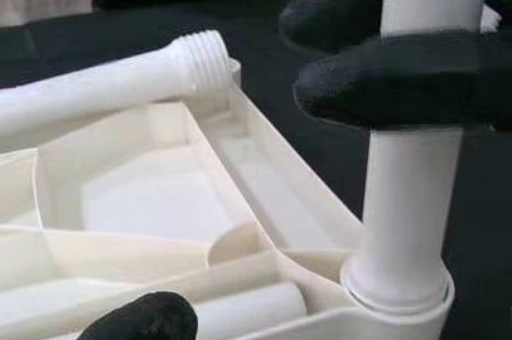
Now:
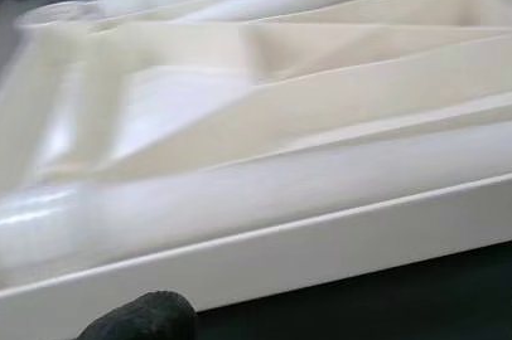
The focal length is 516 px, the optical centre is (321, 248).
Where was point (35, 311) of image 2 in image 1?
out of view
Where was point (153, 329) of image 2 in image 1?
on the gripper
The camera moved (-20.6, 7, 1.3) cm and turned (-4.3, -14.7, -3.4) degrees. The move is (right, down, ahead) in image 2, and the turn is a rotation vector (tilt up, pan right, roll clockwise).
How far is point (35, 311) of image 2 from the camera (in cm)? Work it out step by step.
Match in image 1: out of view, so can't triangulate
Estimated depth ≈ 17.6 cm
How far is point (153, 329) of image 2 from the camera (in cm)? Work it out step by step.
Match in image 1: it moves with the camera, so can't triangulate
Estimated depth ≈ 8.1 cm
